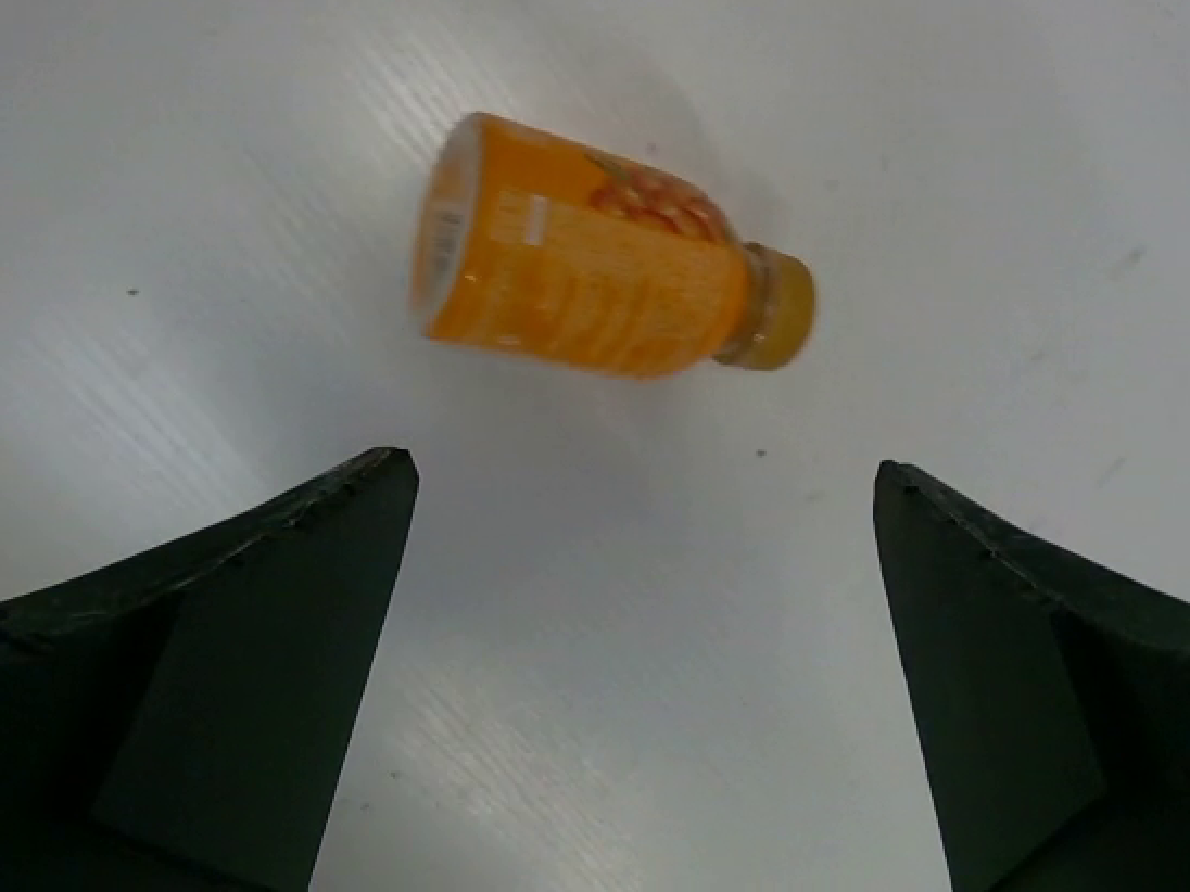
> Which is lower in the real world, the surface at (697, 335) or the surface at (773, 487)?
The surface at (773, 487).
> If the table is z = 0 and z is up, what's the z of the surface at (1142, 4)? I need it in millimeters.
About 0 mm.
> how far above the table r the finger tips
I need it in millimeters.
About 145 mm.
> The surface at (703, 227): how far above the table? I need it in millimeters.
About 53 mm.
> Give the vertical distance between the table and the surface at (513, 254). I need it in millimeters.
About 72 mm.
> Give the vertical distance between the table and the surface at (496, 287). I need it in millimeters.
About 71 mm.
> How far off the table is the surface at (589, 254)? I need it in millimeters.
About 68 mm.
